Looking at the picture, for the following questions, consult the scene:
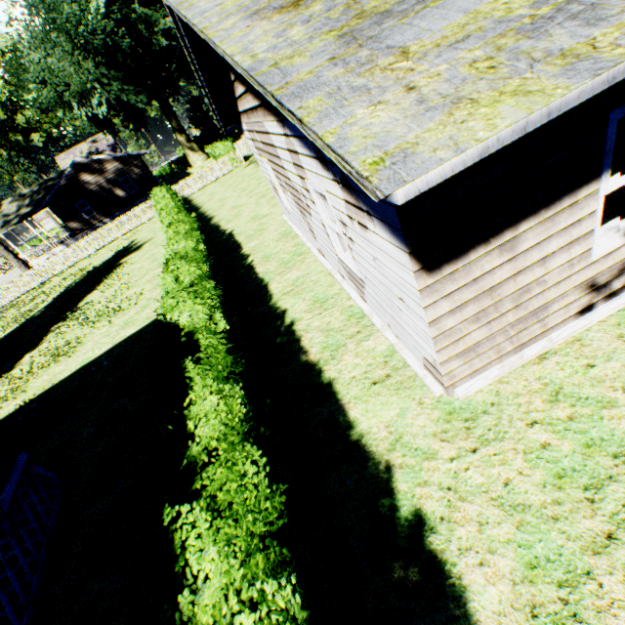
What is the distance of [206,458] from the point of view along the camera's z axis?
3189mm

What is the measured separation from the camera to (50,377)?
10.6 metres

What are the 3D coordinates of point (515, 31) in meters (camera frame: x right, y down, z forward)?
(0.91, -1.26, 1.40)

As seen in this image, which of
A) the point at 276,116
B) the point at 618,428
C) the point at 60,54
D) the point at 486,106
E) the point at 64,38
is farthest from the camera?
the point at 60,54

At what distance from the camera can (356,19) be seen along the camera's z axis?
2.03 m

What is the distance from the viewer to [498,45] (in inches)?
54.4

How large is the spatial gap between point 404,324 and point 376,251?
3.82 feet

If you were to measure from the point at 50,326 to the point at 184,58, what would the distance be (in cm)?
2992

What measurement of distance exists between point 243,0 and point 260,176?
19435 millimetres

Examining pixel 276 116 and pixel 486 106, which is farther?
pixel 276 116

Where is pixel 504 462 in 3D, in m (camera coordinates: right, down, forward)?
(2.13, 1.66, 3.47)

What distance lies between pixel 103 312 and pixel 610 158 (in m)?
15.9

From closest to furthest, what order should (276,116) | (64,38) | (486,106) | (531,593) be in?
(486,106) < (531,593) < (276,116) < (64,38)

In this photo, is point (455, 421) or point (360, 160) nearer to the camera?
point (360, 160)

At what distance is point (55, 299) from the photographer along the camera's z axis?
19.0m

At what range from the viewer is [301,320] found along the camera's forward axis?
7.02 meters

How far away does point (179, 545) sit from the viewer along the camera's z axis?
2455 mm

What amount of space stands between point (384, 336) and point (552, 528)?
129 inches

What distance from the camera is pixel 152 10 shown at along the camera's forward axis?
96.8 ft

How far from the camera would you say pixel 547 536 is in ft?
9.52

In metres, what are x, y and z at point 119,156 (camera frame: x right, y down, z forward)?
(-19.59, -15.82, 31.73)

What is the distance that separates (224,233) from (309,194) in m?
10.0

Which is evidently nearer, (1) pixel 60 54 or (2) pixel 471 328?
(2) pixel 471 328
